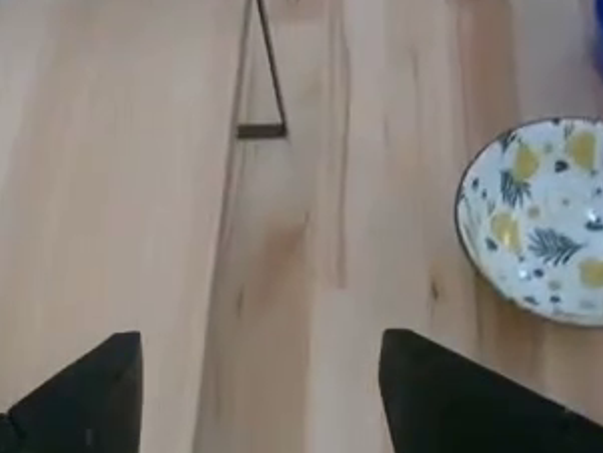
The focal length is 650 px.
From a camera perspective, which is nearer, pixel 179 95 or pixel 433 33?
pixel 179 95

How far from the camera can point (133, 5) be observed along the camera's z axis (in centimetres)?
34.3

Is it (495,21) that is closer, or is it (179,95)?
(179,95)

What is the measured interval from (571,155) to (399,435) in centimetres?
34.5

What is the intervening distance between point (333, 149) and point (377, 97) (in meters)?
0.05

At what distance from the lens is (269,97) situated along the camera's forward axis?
497mm

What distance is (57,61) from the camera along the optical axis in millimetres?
332

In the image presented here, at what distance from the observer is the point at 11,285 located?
28.1 cm

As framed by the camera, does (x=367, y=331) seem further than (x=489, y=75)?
No

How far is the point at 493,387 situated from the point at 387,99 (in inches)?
16.34

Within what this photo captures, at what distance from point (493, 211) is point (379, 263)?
0.07 metres

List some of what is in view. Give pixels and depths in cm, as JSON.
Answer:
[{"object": "patterned bowl", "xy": [583, 219], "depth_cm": 41.6}]

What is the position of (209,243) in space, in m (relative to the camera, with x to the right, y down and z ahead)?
(-0.040, 0.007, 0.274)

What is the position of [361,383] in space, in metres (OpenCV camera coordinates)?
(0.034, 0.094, 0.393)

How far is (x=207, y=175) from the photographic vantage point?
29.0cm

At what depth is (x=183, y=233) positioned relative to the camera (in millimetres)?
278

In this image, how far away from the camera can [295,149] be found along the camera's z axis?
0.47 m

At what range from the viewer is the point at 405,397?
0.322 feet
